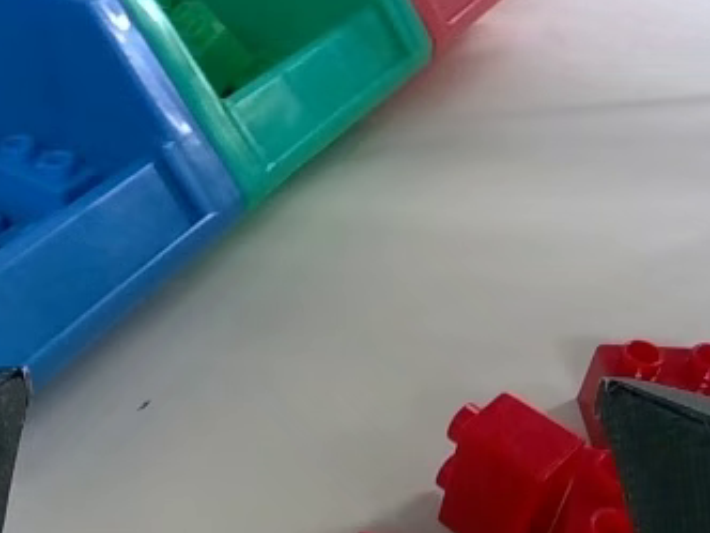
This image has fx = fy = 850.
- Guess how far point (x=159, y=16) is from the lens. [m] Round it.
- 0.22 metres
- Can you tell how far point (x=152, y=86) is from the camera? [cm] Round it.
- 22 centimetres
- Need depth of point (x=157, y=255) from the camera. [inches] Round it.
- 8 inches
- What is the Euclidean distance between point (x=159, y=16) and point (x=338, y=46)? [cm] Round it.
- 8 centimetres
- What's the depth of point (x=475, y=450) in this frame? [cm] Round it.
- 18 centimetres
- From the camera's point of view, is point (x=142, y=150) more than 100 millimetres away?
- Yes
